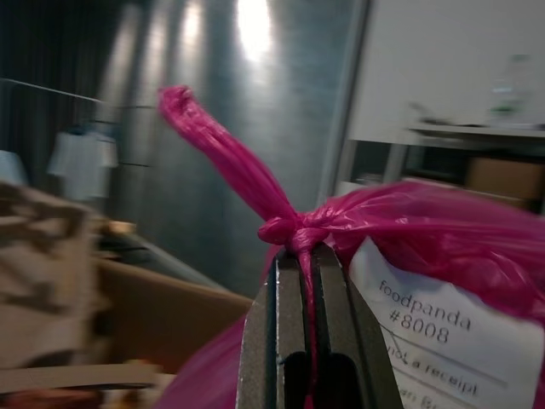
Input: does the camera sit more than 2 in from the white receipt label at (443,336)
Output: yes
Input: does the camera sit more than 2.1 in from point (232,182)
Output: yes
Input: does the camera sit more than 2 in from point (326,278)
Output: yes
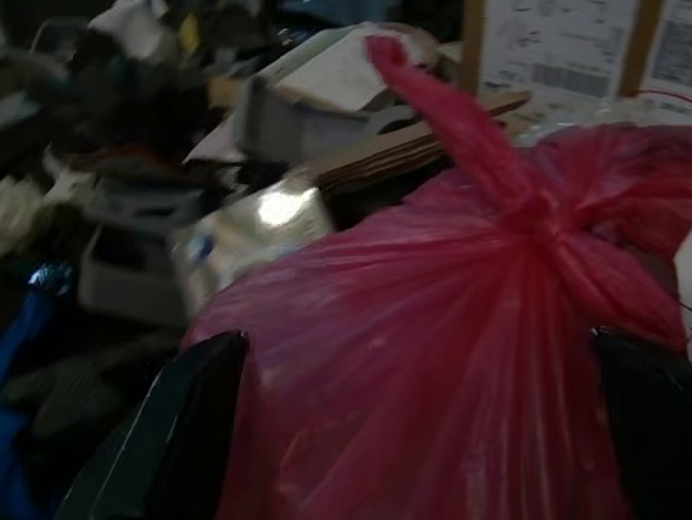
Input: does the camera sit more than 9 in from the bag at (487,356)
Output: no
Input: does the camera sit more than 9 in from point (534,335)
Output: no
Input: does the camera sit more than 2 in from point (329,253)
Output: yes
